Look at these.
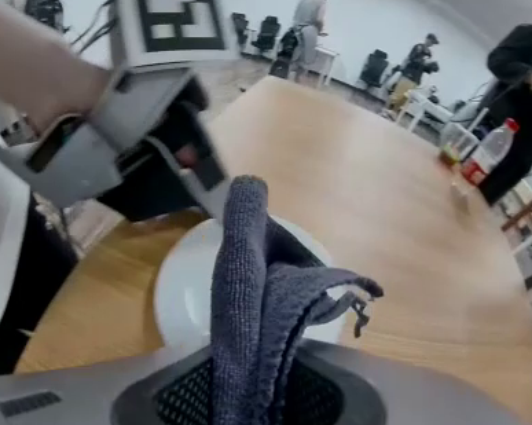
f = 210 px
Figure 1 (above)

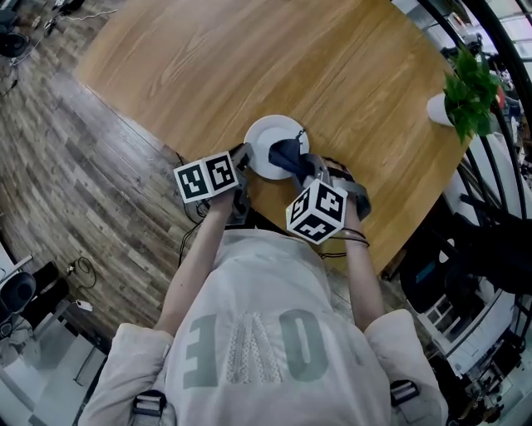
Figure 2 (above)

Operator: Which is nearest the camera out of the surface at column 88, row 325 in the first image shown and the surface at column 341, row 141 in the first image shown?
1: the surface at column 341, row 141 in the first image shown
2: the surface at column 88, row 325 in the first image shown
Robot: 2: the surface at column 88, row 325 in the first image shown
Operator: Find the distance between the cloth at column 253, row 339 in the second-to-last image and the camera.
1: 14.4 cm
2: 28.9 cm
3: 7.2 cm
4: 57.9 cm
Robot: 3: 7.2 cm
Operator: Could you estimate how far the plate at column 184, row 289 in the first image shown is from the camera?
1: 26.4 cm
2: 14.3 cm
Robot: 2: 14.3 cm
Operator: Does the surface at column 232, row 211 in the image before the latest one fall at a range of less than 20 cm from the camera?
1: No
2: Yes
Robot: 2: Yes
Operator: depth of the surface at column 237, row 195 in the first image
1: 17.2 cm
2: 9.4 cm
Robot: 2: 9.4 cm
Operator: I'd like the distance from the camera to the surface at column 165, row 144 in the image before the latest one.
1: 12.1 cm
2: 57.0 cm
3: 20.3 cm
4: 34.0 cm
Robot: 1: 12.1 cm
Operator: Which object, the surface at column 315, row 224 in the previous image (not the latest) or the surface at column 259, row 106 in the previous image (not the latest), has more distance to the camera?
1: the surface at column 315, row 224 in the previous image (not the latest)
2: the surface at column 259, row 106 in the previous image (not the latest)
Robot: 2: the surface at column 259, row 106 in the previous image (not the latest)
